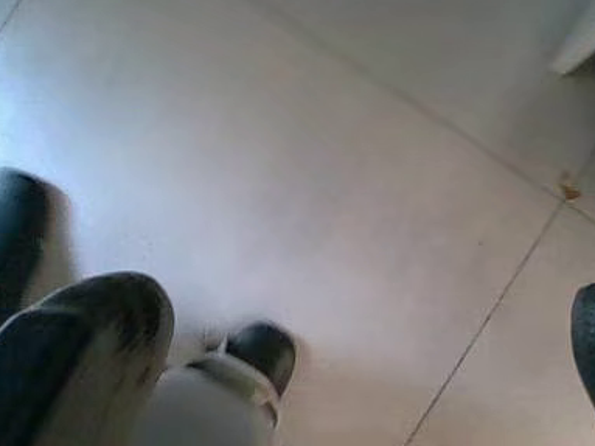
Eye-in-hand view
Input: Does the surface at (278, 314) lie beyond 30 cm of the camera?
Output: yes
